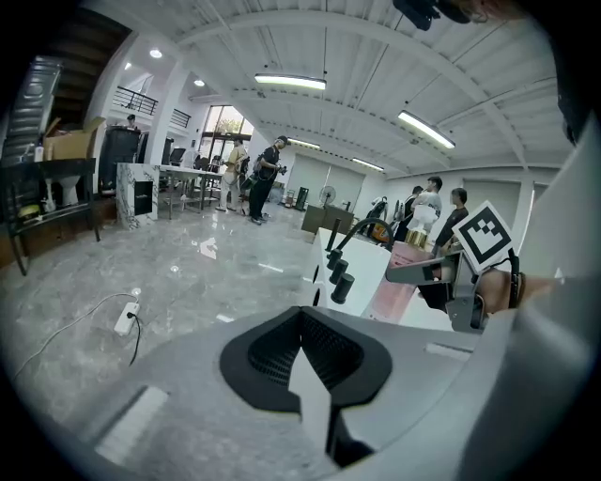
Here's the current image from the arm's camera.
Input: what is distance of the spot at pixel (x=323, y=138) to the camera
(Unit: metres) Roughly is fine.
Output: 4.08
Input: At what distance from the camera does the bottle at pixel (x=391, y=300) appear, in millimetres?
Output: 196
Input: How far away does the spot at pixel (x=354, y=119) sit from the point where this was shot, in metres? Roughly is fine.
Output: 2.52
